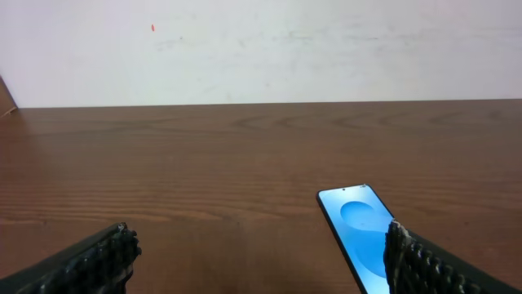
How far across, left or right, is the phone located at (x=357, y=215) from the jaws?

Roughly 11.1 cm right.

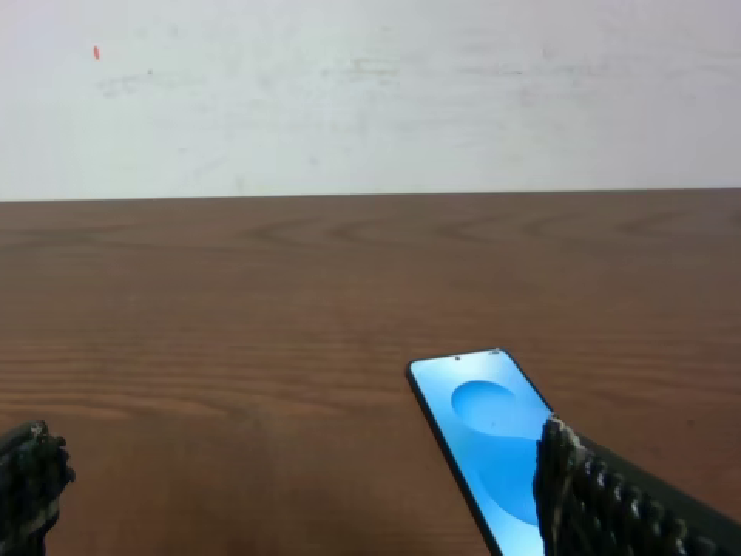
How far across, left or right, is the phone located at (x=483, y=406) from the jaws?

Roughly 11.1 cm right.

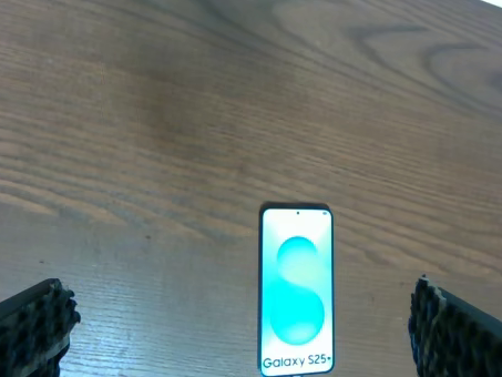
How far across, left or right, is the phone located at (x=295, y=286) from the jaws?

Roughly 4.8 cm right.

